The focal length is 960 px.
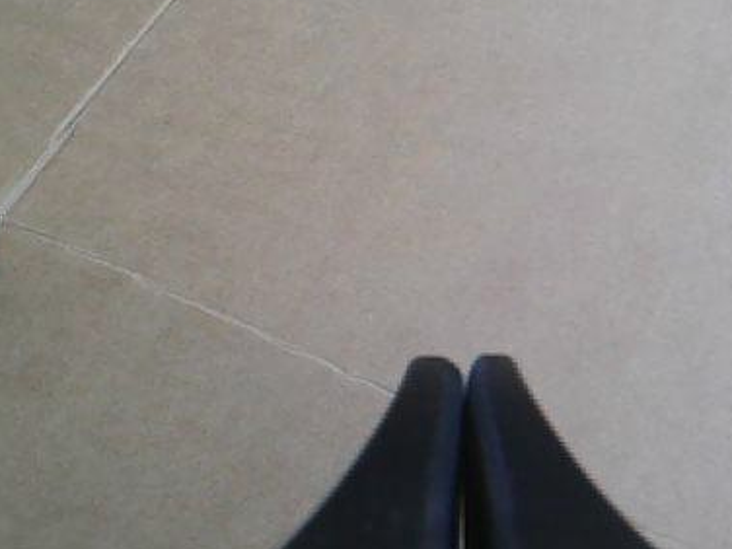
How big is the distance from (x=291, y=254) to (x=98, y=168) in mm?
66

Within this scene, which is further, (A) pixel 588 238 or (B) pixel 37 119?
(B) pixel 37 119

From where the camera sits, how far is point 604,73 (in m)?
0.291

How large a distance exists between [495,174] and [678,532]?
0.354ft

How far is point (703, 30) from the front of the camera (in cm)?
29.5

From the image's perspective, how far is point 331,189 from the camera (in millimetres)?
282

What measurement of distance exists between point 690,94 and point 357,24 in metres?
0.108

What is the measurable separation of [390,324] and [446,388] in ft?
0.503

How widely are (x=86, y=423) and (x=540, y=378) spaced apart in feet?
0.382

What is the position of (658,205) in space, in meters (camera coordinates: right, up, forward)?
(0.084, 0.020, 0.270)

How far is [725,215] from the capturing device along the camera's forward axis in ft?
0.878

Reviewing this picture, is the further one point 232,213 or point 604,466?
point 232,213

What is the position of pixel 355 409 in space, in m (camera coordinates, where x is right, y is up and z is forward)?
(-0.002, -0.034, 0.253)

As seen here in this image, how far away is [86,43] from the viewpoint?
0.312 metres

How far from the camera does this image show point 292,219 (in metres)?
0.279

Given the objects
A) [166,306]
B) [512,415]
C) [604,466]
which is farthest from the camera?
[166,306]

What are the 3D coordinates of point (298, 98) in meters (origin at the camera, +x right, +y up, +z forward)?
(-0.021, 0.054, 0.296)

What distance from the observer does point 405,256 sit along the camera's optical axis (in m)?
0.271

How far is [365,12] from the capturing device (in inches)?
12.15

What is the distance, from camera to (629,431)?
0.245 m

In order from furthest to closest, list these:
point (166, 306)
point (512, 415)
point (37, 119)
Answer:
point (37, 119) → point (166, 306) → point (512, 415)

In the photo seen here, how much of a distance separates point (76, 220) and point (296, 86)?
75 millimetres
